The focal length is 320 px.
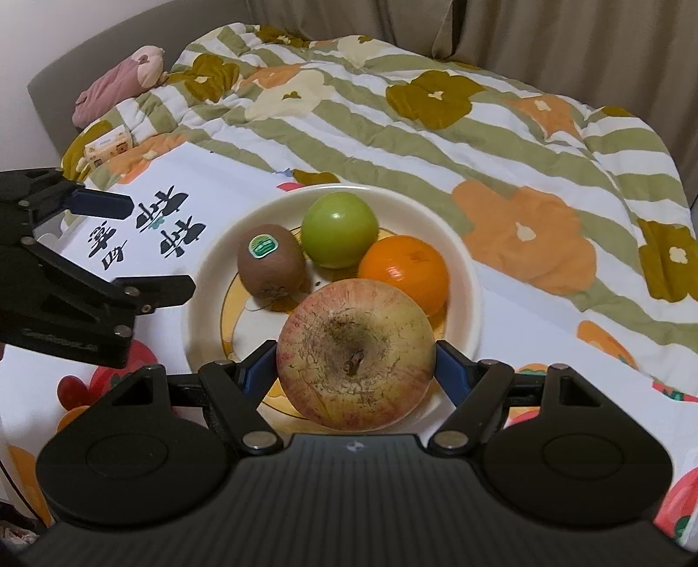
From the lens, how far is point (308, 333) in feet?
0.388

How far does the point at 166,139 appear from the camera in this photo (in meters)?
0.805

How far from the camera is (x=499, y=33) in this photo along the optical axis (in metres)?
0.810

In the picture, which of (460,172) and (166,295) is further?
(460,172)

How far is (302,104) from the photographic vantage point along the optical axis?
77.6 cm

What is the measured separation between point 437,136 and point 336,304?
0.657m

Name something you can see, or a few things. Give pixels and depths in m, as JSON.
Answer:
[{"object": "apple", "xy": [356, 360], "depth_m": 0.114}]

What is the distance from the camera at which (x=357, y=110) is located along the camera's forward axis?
746 millimetres

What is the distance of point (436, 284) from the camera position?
192 mm

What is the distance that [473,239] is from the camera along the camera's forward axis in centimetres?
48.8

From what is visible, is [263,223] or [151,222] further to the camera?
[151,222]

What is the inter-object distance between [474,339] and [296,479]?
0.155 m

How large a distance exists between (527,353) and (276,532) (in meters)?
0.217

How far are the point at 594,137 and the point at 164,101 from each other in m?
1.304

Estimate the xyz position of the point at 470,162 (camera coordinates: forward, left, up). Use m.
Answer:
(0.605, -0.236, 0.215)

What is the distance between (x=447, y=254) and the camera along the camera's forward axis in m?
0.225

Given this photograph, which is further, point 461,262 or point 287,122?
point 287,122

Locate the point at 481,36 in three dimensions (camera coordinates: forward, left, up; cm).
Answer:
(83.2, -43.5, 78.6)
